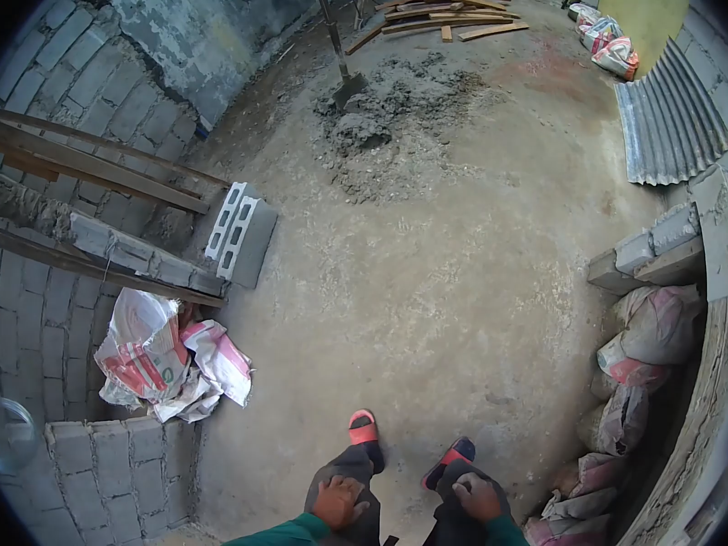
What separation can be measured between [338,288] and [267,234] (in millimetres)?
465

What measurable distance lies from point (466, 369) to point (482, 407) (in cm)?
17.7

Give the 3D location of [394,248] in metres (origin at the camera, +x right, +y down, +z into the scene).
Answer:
(0.128, -0.106, 1.177)

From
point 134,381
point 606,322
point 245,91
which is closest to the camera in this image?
point 606,322

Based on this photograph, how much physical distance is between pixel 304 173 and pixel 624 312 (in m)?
1.660

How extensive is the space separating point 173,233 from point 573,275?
2363 mm

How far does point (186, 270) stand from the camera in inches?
41.70

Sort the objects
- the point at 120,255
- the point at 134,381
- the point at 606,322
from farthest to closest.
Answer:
1. the point at 134,381
2. the point at 606,322
3. the point at 120,255

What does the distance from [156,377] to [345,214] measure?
1.230 meters

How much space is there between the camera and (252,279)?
4.239 feet

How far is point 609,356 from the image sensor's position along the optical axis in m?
0.713

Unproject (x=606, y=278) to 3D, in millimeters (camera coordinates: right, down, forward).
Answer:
(960, 21, 797)

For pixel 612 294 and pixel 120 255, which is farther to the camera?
pixel 612 294

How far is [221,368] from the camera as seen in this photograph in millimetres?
1232

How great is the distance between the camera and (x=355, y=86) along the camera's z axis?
127.8cm

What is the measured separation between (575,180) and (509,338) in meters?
0.882

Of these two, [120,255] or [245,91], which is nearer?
[120,255]

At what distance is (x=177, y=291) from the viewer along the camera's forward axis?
39.91 inches

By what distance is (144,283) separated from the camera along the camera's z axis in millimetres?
871

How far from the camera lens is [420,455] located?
3.135 feet

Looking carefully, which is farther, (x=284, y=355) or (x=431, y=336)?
(x=284, y=355)

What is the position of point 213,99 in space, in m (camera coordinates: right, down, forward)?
(-1.239, -1.413, 1.704)

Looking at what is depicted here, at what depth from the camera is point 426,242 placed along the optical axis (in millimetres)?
1152
